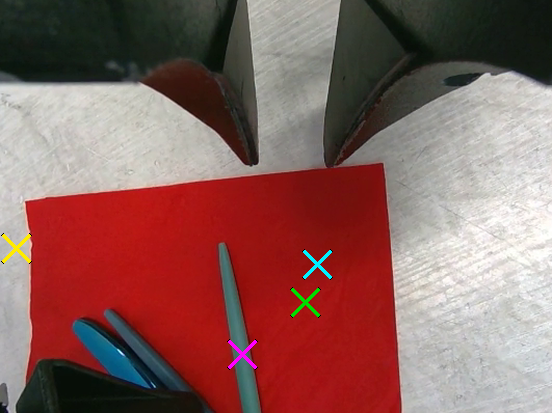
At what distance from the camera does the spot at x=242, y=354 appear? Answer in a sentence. The distance from the camera to the spot at x=242, y=354 is 19.1 cm.
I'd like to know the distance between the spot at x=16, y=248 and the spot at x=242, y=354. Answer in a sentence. Going straight from the spot at x=16, y=248 to the spot at x=242, y=354 covers 15.9 cm.
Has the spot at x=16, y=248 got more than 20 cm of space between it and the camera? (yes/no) yes
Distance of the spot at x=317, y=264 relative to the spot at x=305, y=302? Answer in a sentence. Going straight from the spot at x=305, y=302 to the spot at x=317, y=264 covers 1.9 cm.
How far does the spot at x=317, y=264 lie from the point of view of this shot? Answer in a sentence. The distance between the lens and the spot at x=317, y=264 is 19.0 cm.
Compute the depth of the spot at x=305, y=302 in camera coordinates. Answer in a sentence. The scene depth at the spot at x=305, y=302 is 19.0 cm.
